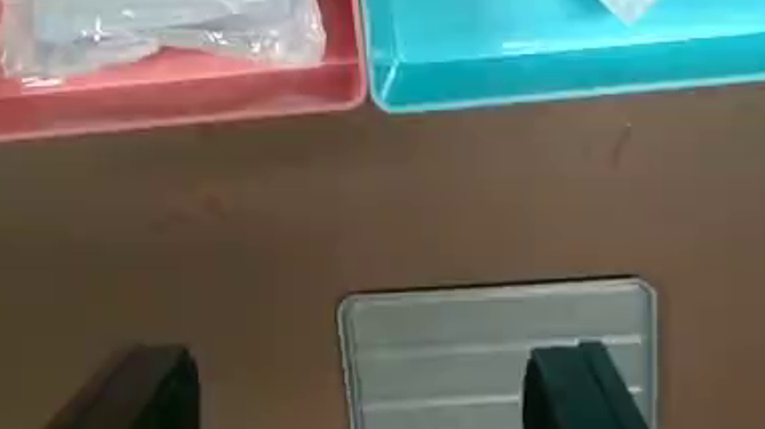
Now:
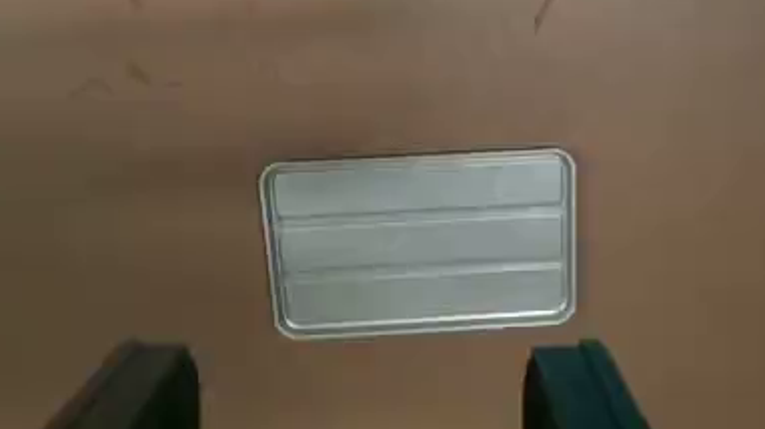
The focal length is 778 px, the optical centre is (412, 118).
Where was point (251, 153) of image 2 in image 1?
[329, 285]
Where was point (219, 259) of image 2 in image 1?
[297, 387]
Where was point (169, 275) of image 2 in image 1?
[246, 403]
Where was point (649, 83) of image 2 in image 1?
[731, 212]
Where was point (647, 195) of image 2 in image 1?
[729, 321]
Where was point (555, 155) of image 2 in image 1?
[635, 284]
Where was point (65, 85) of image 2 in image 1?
[143, 222]
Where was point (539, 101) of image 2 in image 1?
[619, 232]
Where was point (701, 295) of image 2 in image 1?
out of view
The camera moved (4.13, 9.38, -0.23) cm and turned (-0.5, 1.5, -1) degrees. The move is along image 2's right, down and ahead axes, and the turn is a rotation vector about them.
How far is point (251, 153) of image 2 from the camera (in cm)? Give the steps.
Match in image 1: (329, 285)
Lens distortion: small
Without the rotation = (329, 285) rotated by (0.5, -1.5, 1) degrees = (306, 277)
Disparity in y = 277 - 153 = 124 px
Pixels from centre = 277 - 118 = 159 px
Depth = (focal length * move down - pixels from centre * move ahead) / disparity = (778 * 9.38 - 159 * (-0.23)) / 124 = (7297.64 - (-36.57)) / 124 = 7334.21 / 124 = 59.1 cm
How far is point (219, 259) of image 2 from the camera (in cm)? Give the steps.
Match in image 1: (297, 387)
Lens distortion: small
Without the rotation = (297, 387) rotated by (0.5, -1.5, 1) degrees = (272, 378)
Disparity in y = 378 - 259 = 119 px
Pixels from centre = 378 - 118 = 260 px
Depth = (focal length * move down - pixels from centre * move ahead) / disparity = (778 * 9.38 - 260 * (-0.23)) / 119 = (7297.64 - (-59.8)) / 119 = 7357.44 / 119 = 61.8 cm
